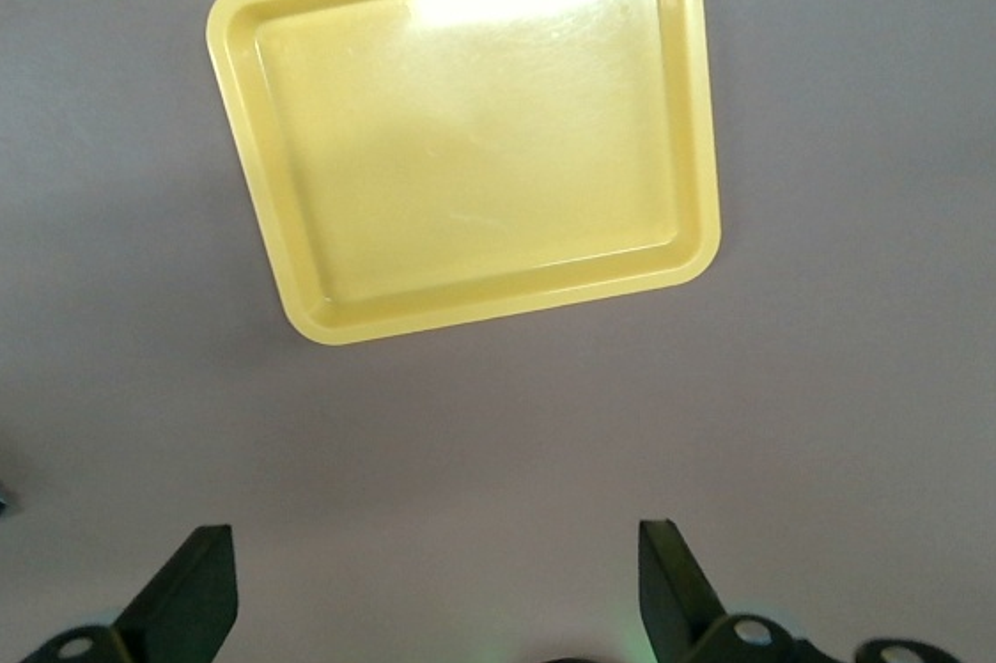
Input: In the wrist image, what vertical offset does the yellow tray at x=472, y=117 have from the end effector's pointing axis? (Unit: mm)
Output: up: 142
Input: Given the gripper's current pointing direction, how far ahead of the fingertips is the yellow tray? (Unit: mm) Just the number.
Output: 360
